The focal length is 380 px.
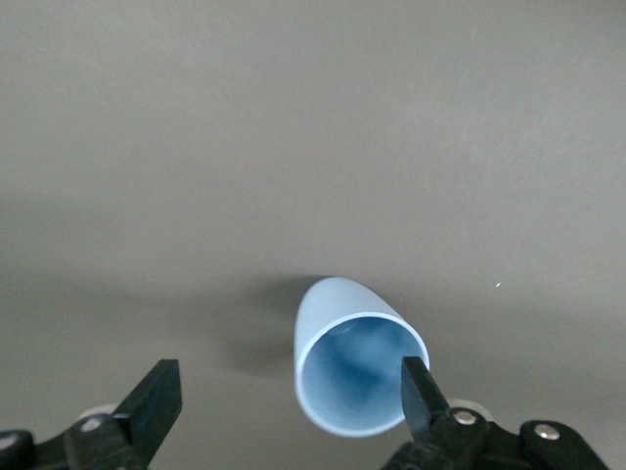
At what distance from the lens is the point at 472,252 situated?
325 mm

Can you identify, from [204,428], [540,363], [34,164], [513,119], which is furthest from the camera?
[540,363]

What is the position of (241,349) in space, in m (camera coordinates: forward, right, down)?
(0.317, -0.063, 0.092)

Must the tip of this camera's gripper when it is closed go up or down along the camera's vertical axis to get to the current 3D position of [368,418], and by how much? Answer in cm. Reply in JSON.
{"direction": "down", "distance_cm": 4.2}

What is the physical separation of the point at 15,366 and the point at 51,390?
0.106 ft

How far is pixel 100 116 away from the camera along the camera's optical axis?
0.269 meters

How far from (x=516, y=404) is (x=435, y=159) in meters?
0.249

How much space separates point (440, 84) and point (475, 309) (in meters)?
0.193

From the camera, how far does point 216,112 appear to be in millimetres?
279

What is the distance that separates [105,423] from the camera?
10.5 centimetres

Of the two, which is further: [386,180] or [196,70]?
[386,180]

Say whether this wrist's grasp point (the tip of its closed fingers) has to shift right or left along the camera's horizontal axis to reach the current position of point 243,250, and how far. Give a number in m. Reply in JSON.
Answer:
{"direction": "left", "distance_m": 0.047}

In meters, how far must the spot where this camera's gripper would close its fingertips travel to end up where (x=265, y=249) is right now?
0.152

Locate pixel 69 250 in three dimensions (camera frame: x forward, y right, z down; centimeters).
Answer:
(28.5, -18.6, 0.8)

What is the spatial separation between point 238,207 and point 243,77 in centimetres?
9.5

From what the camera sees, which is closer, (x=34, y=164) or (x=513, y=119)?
(x=34, y=164)

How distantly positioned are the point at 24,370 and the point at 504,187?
41.6 cm

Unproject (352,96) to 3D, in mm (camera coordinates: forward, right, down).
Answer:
(288, 28, -109)

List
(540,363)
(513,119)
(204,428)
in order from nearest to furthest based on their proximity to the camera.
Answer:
1. (513,119)
2. (204,428)
3. (540,363)

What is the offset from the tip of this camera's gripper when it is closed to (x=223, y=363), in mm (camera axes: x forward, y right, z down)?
(153, -67, 42)

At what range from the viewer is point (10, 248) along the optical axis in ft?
0.915

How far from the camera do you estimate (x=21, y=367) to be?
0.974 feet

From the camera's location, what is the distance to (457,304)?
33.3 centimetres

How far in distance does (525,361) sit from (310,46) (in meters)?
0.334

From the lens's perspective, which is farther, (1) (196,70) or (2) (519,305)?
(2) (519,305)

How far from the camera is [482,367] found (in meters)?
0.348

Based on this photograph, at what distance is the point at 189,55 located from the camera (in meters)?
0.269
